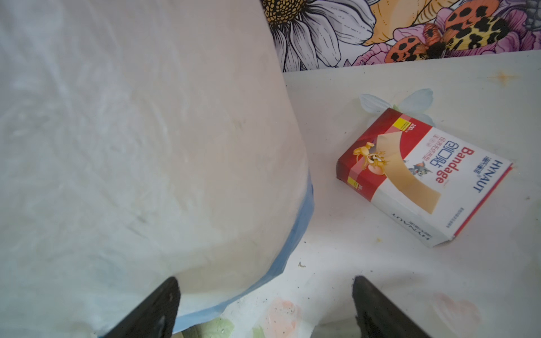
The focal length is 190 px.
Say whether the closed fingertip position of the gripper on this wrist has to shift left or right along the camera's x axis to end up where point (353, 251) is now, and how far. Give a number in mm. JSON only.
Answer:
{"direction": "right", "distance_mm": 108}

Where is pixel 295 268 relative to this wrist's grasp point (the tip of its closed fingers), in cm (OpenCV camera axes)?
(3.8, 5.9, 14.9)

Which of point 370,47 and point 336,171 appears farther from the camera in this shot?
point 370,47

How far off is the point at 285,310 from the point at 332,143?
0.758 ft

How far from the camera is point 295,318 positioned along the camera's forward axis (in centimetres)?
22.2

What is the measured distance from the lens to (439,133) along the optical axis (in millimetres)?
220

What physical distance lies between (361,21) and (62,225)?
423 mm

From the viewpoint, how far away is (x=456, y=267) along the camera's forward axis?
0.200 m

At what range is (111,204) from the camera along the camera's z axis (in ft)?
0.201

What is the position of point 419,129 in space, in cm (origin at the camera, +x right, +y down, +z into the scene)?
(18.7, -5.3, 23.0)

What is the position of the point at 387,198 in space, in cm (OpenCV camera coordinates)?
(13.7, 2.3, 21.3)

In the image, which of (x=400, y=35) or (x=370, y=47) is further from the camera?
(x=370, y=47)

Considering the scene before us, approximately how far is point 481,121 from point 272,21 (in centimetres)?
35.3

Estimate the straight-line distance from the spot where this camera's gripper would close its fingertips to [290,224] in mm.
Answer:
50

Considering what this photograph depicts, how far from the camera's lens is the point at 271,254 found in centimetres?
12.8

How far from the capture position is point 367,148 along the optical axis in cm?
23.9

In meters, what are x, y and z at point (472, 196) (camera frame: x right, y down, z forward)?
(0.203, 0.018, 0.186)

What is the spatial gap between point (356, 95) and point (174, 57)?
1.161 feet

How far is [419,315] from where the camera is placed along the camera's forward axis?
19.2cm

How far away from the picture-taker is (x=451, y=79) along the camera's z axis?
0.294 m

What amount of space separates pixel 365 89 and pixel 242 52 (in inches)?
13.26

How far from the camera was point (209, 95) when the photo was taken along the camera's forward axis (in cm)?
6.3

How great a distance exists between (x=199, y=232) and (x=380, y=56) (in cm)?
42.9

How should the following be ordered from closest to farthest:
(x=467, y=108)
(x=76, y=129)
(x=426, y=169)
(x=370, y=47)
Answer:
(x=76, y=129), (x=426, y=169), (x=467, y=108), (x=370, y=47)

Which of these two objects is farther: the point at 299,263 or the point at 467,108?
the point at 467,108

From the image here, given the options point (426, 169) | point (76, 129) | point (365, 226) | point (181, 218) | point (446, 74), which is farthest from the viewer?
point (446, 74)

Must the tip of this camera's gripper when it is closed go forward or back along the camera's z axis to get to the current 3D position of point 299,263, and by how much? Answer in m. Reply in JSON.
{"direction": "forward", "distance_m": 0.150}
